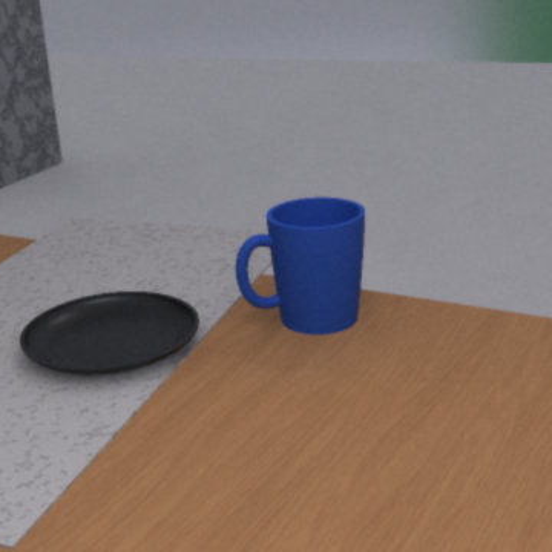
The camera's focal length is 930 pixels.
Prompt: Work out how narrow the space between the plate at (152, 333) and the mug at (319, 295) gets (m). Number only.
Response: 0.040

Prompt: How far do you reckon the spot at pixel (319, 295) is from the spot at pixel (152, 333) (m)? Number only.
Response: 0.140

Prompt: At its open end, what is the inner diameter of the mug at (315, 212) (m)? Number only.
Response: 0.070

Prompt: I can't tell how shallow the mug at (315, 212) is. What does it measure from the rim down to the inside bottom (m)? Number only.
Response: 0.089

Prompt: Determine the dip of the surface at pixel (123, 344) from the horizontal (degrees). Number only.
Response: 0

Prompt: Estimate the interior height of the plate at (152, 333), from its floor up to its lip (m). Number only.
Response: 0.012

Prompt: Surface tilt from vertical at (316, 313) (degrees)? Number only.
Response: 6

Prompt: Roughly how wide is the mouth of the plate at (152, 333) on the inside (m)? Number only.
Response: 0.138

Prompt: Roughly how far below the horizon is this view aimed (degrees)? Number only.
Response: 22

